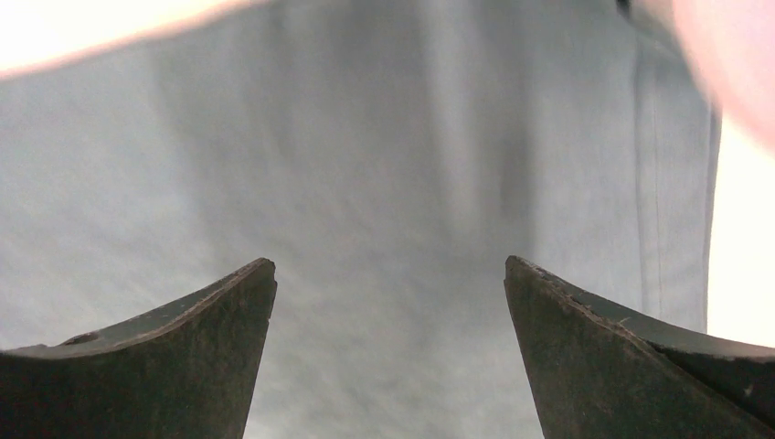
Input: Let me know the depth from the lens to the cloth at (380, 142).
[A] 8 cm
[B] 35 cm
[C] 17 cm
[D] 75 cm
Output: C
